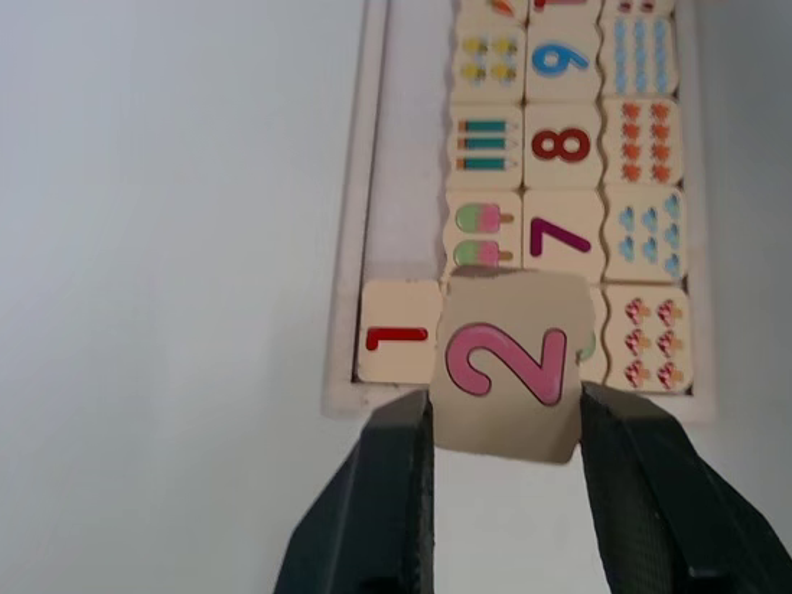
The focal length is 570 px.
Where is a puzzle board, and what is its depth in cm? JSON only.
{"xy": [469, 133], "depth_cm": 20.9}
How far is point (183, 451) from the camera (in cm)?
18.8
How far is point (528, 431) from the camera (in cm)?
9.8
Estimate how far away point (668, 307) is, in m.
0.190
